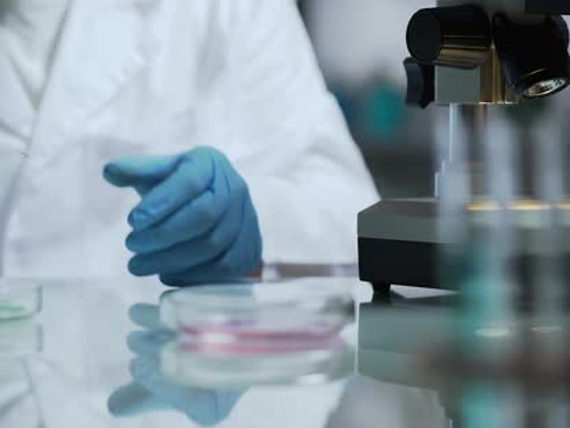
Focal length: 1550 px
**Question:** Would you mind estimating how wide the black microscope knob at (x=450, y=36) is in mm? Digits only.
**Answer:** 34

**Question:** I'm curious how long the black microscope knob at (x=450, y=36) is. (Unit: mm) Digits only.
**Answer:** 51

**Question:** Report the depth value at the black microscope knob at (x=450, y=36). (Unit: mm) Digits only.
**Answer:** 918

